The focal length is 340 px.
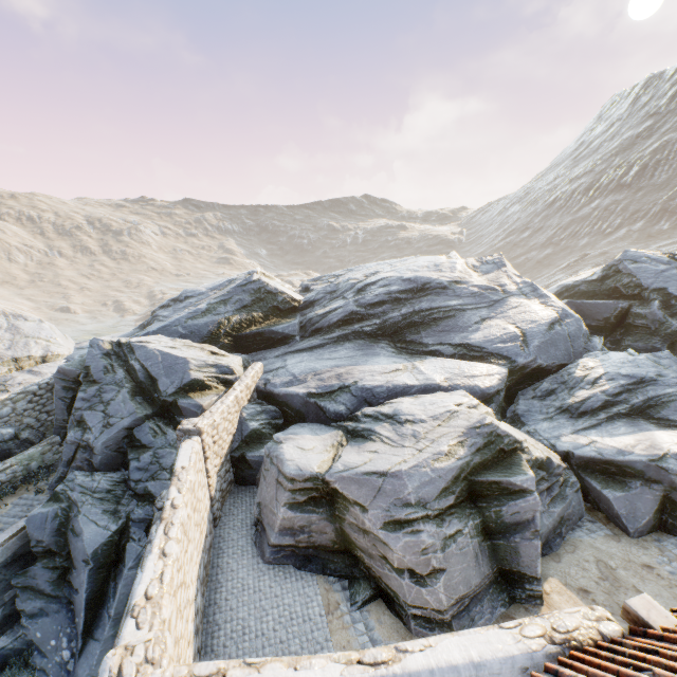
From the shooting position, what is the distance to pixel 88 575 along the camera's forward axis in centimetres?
923

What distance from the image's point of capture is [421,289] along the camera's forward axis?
58.2 ft

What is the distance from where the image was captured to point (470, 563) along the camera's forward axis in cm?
712

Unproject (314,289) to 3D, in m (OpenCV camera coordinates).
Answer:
(-1.65, -3.42, 23.53)

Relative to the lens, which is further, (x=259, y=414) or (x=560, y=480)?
(x=259, y=414)

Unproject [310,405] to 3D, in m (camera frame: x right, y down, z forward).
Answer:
(-1.02, 2.45, 12.35)

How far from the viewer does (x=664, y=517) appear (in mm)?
9156

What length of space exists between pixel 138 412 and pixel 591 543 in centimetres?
1403

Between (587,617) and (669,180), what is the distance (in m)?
93.0

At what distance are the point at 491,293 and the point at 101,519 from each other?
17.9m

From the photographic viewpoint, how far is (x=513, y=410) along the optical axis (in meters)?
13.2

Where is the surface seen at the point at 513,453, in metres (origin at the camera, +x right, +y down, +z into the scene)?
(4.51, 2.96, 8.73)

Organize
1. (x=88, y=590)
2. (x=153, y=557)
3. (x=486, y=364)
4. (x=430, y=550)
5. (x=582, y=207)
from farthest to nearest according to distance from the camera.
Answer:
1. (x=582, y=207)
2. (x=486, y=364)
3. (x=88, y=590)
4. (x=430, y=550)
5. (x=153, y=557)

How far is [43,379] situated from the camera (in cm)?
1426

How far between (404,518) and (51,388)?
15355 mm

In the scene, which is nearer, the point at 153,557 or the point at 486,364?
the point at 153,557

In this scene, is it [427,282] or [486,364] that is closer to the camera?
[486,364]

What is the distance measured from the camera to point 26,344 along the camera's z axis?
59.3ft

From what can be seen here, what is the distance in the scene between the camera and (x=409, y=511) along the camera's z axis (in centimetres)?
695

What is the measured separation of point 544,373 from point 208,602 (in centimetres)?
1368

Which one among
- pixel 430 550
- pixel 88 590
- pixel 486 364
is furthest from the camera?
pixel 486 364

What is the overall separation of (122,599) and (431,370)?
460 inches

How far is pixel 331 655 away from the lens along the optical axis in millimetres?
4094
